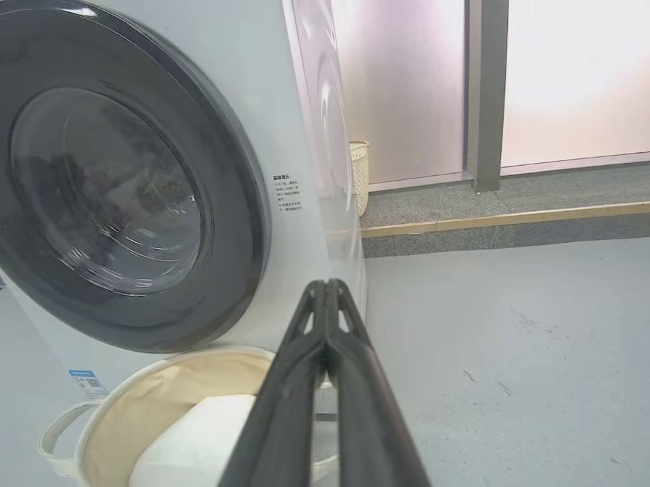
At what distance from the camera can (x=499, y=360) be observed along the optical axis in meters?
0.71

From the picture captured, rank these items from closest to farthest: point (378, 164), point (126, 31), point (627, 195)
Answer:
point (126, 31), point (627, 195), point (378, 164)

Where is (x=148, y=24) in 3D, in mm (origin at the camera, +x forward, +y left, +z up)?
(351, 189, 235)

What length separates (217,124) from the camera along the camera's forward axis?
36.6 centimetres

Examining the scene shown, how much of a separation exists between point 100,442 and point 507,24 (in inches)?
56.61

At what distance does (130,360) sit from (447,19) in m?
1.35

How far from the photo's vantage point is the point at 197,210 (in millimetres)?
465

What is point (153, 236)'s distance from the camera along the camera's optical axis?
52.2 centimetres

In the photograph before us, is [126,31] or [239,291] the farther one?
[239,291]

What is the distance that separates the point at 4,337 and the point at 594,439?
1719 millimetres

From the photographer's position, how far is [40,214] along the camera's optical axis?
51.1 centimetres

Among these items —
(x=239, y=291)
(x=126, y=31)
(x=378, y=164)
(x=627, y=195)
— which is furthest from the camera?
(x=378, y=164)

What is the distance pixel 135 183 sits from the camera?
1.575 ft

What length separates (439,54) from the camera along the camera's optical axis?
3.836 ft

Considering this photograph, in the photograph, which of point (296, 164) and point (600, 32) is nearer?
point (296, 164)

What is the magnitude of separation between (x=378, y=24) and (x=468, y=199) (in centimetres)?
69.5

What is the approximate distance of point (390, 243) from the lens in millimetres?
1158

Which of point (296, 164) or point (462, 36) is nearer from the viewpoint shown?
point (296, 164)

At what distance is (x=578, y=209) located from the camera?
1.01 meters

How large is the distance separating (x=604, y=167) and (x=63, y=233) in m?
1.66

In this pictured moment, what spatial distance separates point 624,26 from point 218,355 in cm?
154.7

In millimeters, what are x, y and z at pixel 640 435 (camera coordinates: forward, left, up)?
(514, -509, -311)

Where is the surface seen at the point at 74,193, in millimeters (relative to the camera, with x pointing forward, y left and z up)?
(524, 397, 79)
